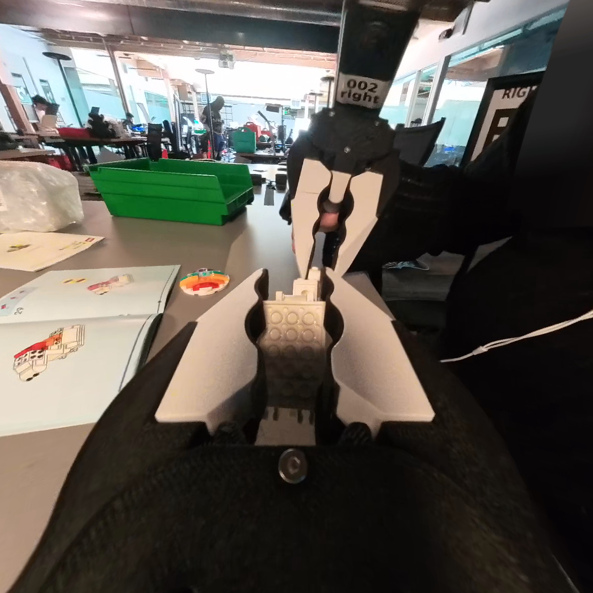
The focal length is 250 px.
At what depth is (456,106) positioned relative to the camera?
486.8 cm

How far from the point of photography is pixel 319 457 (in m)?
0.051

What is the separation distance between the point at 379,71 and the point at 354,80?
1.9 centimetres

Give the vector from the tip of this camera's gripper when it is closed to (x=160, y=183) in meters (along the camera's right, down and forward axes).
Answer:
(-0.275, -0.212, 0.349)

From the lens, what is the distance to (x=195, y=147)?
4954 millimetres

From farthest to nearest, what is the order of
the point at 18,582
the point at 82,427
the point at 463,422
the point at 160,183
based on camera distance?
the point at 160,183 → the point at 82,427 → the point at 463,422 → the point at 18,582

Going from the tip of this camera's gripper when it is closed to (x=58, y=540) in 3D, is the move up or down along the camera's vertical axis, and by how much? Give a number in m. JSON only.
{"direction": "down", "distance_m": 0.058}

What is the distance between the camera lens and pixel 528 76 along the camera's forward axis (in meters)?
0.583

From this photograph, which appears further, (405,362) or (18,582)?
(405,362)

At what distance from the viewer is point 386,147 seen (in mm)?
205

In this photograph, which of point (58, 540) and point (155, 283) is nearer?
point (58, 540)

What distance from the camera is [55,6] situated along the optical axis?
14.066 feet

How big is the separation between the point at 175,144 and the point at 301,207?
12.794 feet

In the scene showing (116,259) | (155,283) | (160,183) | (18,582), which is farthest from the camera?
(160,183)

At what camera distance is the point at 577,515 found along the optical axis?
13.8cm

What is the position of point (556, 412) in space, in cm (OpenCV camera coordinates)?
(16.5, 7.4, 15.8)

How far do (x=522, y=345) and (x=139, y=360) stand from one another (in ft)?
1.006

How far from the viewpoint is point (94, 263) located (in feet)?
1.222

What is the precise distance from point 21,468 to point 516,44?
6.246m

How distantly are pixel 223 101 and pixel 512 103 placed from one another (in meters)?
4.552

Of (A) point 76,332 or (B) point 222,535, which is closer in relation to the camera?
(B) point 222,535

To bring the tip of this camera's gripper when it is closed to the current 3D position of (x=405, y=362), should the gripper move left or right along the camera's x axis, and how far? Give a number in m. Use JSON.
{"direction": "right", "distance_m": 0.034}

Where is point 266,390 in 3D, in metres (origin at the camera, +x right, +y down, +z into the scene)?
(-0.009, 0.030, 0.079)

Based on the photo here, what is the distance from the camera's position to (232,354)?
80 millimetres

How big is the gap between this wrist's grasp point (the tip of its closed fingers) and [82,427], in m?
0.185

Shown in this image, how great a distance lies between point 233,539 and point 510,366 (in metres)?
0.230

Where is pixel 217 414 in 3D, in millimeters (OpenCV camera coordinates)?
(-20, 30, 64)
